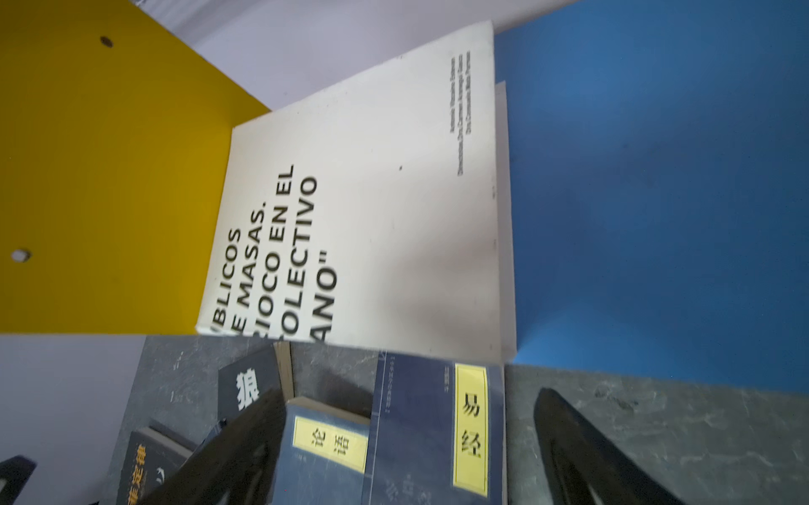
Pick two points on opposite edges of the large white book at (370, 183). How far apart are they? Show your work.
Actual span ≈ 15.2 cm
Edge pixels: (354, 346), (383, 63)
Span in the image = √((383 - 354)² + (346 - 63)²) = 284 px
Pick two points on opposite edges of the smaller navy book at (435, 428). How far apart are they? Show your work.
Actual span ≈ 13.0 cm
Edge pixels: (370, 428), (504, 428)
Span in the image = 504 - 370 = 134 px
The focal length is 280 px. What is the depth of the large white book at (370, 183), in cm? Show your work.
Depth = focal length × actual span / span in the image = 280 × 15.2 / 284 = 15.0 cm
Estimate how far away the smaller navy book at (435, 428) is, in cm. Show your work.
Depth = focal length × actual span / span in the image = 280 × 13.0 / 134 = 27.2 cm
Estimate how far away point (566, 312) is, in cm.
13.7
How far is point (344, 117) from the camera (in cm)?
17.9
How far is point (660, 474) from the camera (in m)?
0.208
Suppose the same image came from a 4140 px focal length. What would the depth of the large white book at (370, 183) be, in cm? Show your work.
Depth = focal length × actual span / span in the image = 4140 × 15.2 / 284 = 221.6 cm
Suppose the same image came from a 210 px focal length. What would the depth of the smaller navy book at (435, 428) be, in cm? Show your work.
Depth = focal length × actual span / span in the image = 210 × 13.0 / 134 = 20.4 cm
